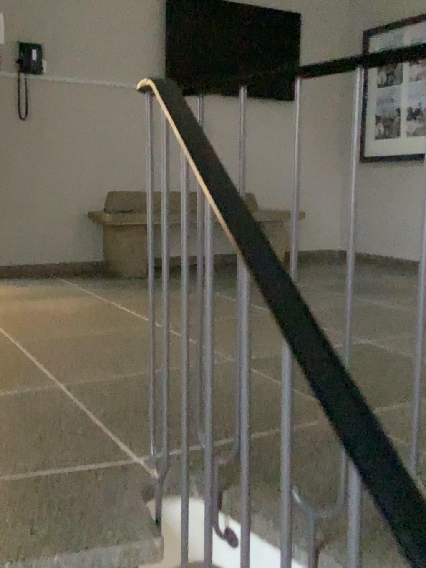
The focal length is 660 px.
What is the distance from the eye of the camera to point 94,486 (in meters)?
1.53

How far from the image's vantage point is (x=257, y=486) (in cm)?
162

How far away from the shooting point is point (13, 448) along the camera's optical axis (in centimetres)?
172

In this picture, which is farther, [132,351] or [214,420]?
[132,351]

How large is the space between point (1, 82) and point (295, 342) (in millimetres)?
4363

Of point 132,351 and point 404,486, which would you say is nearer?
point 404,486

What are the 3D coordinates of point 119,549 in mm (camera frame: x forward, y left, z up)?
(1334, 183, -520)

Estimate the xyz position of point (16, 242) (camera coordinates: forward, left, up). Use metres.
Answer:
(4.78, 1.42, 0.30)

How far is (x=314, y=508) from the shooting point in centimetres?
148

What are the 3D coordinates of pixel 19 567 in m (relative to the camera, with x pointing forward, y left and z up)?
(1.27, 0.36, -0.53)

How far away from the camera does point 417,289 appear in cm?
114

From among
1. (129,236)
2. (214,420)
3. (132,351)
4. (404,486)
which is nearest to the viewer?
(404,486)

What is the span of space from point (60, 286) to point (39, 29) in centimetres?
186

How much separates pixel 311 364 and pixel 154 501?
97cm

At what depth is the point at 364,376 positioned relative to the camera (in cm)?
247

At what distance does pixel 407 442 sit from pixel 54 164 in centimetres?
372

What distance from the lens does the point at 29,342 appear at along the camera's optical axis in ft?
9.21

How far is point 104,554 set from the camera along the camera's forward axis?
1.32 m

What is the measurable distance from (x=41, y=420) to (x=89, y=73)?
3.58m

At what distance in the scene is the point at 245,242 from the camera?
902 millimetres

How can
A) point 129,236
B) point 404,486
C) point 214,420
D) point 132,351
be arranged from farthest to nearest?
point 129,236, point 132,351, point 214,420, point 404,486

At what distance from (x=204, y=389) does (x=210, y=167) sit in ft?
1.27

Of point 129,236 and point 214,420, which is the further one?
point 129,236
